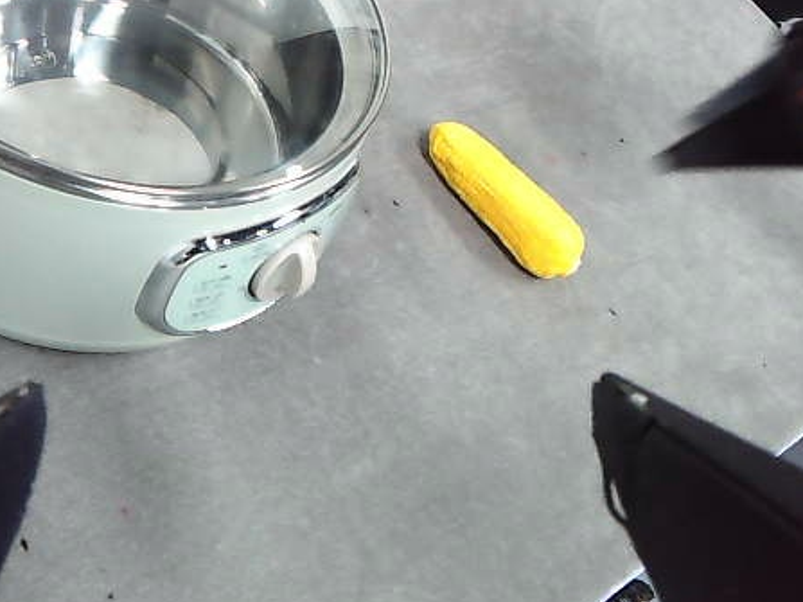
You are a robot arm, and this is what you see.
Stretching a string straight from the camera to each, which of the yellow corn or the knob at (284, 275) needs less string?
A. the yellow corn B. the knob
B. the knob
Would it be a mistake to describe the knob as being to the left of the lid in this photo?
A. no B. yes
B. yes
If the yellow corn were dragged vertically to the bottom of the photo, would the bottom-right quarter contain it?
A. no B. yes
B. yes
If the camera image is displayed rotated a half-turn, which side, right or left, would the lid be on relative to the knob?
A. right B. left
A. right
